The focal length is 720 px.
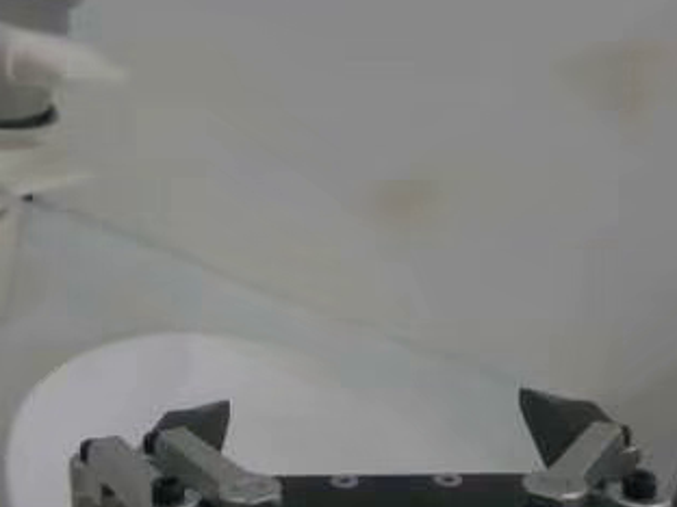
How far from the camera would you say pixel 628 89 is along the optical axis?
67.1 cm

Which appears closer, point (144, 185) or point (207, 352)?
point (207, 352)

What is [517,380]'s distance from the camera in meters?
0.737

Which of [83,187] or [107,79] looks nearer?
[107,79]

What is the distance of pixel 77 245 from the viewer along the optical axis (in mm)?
659

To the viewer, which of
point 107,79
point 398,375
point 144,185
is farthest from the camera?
point 144,185

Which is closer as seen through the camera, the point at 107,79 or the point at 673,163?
the point at 107,79

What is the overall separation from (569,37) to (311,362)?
389 mm

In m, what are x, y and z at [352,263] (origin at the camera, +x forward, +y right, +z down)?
(0.720, 0.014, 0.010)

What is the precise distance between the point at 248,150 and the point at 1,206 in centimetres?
32.1

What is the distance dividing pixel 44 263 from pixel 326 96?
29.7 centimetres

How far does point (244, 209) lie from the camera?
71.3cm

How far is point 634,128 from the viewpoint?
679mm

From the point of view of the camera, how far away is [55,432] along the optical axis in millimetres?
359

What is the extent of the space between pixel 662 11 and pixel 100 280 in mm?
561

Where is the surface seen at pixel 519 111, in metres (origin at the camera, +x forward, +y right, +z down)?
(0.680, 0.173, -0.136)

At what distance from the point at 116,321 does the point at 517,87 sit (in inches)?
16.51

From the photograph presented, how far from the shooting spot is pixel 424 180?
2.294 feet

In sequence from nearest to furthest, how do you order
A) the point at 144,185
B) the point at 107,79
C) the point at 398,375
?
the point at 107,79 < the point at 398,375 < the point at 144,185

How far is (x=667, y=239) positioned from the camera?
0.701 metres

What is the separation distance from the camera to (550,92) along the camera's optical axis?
2.215 ft

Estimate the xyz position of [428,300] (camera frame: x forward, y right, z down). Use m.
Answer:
(0.725, 0.091, 0.047)

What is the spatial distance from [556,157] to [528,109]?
0.177 feet
